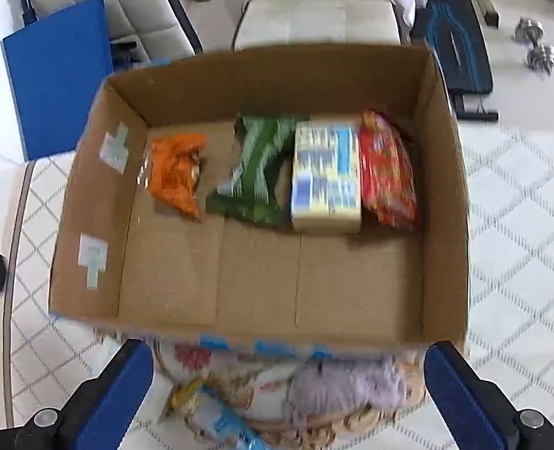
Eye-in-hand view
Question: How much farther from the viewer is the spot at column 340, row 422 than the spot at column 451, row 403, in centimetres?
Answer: 22.3 centimetres

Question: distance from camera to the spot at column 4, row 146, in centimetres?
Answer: 69.4 centimetres

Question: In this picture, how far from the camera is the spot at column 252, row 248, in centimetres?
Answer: 36.1 centimetres

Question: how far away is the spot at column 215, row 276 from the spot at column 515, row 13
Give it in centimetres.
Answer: 185.2 centimetres

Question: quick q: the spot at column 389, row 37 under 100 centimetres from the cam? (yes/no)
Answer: yes

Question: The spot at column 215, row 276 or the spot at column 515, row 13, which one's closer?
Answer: the spot at column 215, row 276

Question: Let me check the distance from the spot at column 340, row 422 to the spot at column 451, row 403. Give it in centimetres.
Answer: 26.5 centimetres

